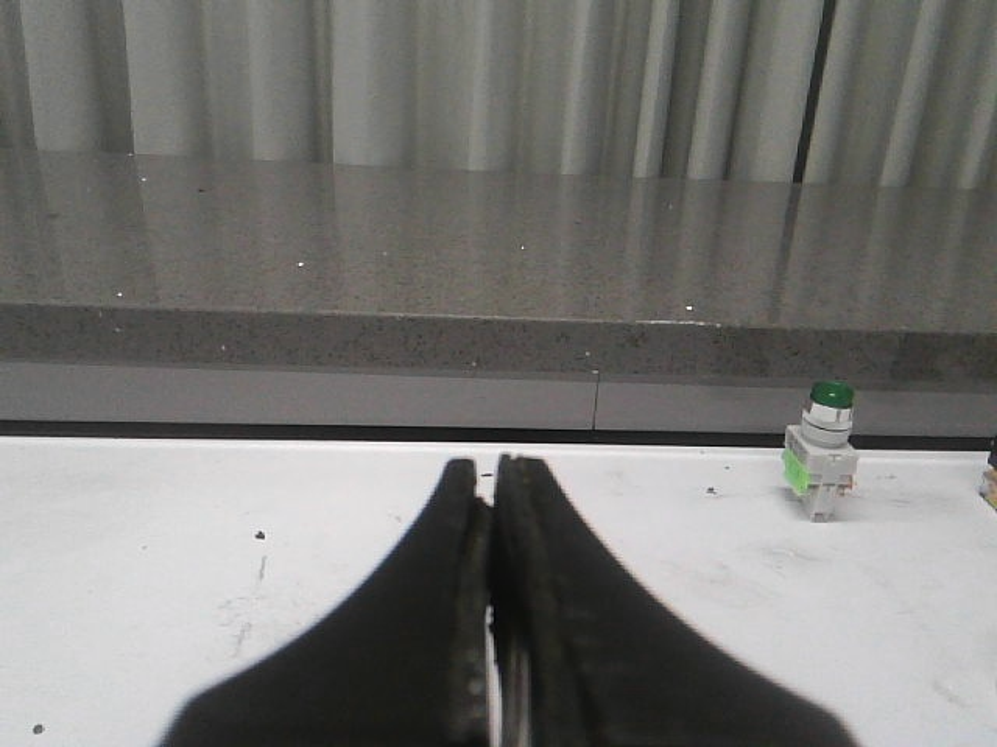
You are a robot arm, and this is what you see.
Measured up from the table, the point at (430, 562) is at 0.208 meters.
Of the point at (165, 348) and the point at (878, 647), the point at (165, 348) is higher.
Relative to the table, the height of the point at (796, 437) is 0.048 meters.
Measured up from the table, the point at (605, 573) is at 0.209 meters.
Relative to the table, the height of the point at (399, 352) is 0.068 meters.
